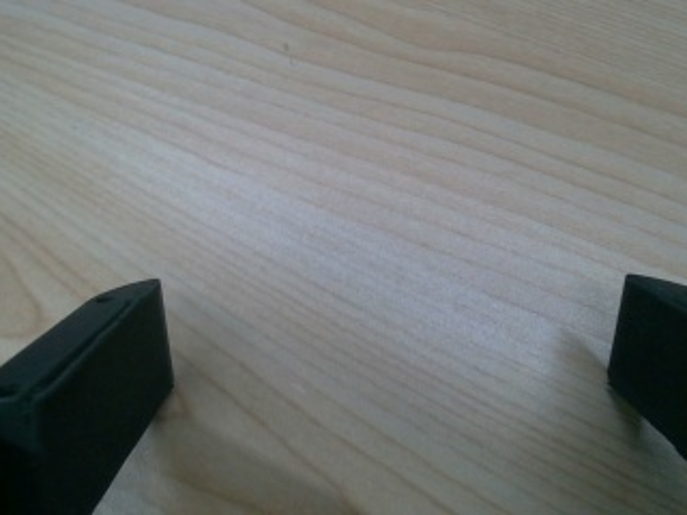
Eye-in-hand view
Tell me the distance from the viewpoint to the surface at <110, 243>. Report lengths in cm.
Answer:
It's about 11.1cm away.
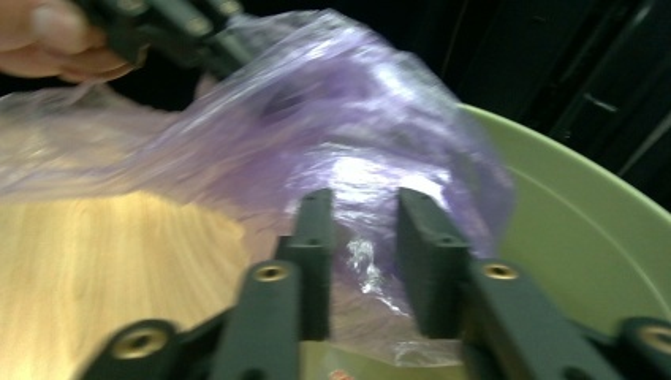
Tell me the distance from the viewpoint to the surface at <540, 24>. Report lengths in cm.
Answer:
It's about 124.2cm away.
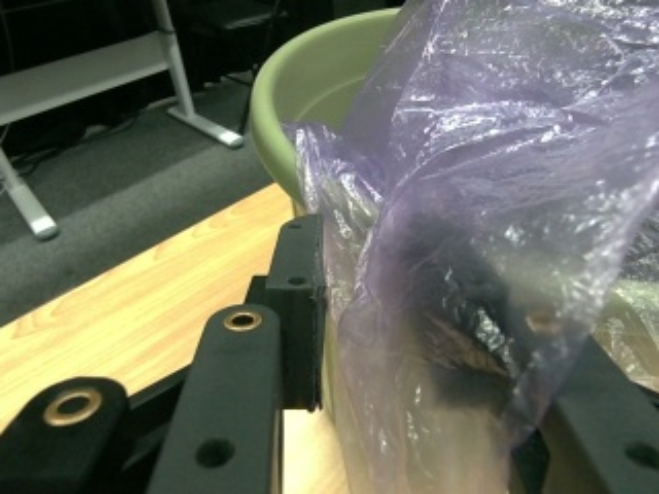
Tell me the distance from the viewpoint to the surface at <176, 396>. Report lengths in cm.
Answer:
It's about 6.8cm away.
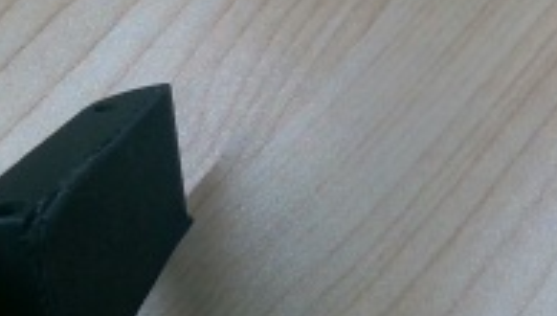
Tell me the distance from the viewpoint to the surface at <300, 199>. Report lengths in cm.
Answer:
It's about 10.4cm away.
